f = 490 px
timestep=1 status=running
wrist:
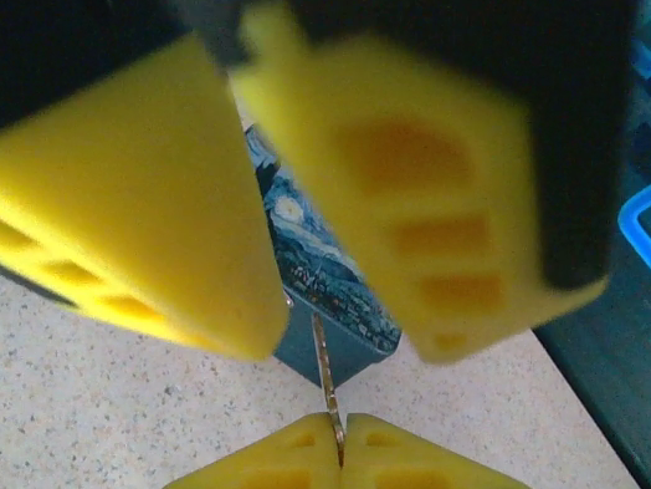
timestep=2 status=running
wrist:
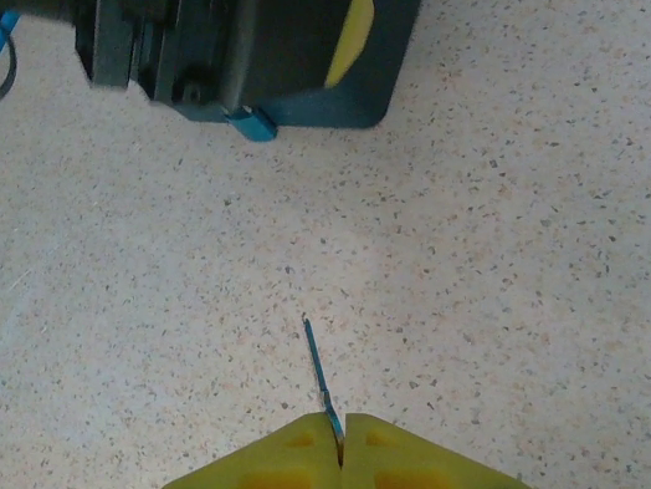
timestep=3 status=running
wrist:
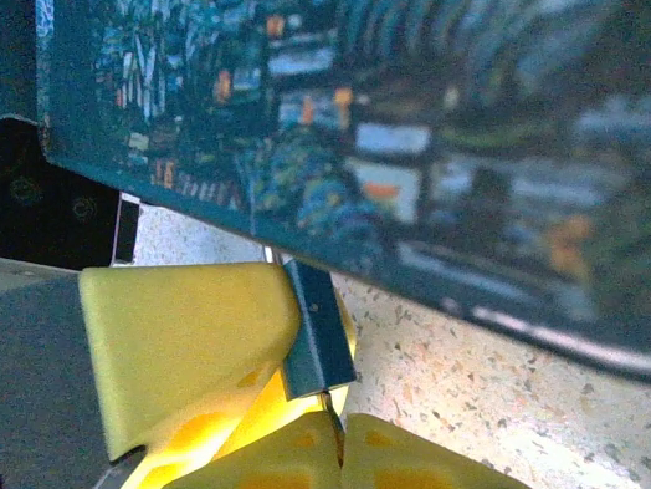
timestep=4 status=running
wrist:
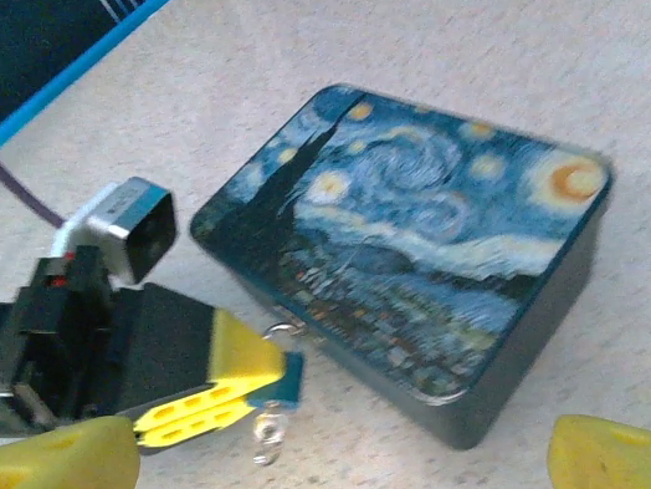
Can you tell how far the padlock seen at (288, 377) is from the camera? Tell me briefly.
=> Approximately 224 millimeters.
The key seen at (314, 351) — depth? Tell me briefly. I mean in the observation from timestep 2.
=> I'd say 254 millimeters.
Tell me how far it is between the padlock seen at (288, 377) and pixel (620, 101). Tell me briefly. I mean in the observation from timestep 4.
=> Around 276 millimeters.
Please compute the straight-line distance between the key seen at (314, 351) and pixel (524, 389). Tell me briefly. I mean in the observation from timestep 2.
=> Approximately 104 millimeters.
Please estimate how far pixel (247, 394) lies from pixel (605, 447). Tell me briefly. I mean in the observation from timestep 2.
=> My estimate is 173 millimeters.
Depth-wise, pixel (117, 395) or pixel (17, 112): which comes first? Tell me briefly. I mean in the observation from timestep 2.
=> It looks like pixel (117, 395) is nearer.
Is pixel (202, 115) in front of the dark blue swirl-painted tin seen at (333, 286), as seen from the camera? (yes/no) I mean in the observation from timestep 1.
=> yes
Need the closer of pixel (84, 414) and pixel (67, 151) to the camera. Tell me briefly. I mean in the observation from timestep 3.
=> It's pixel (84, 414).
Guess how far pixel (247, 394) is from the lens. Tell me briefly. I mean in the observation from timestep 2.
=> Roughly 265 millimeters from the viewpoint.
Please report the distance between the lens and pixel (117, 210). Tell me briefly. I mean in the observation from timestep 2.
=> Close to 376 millimeters.
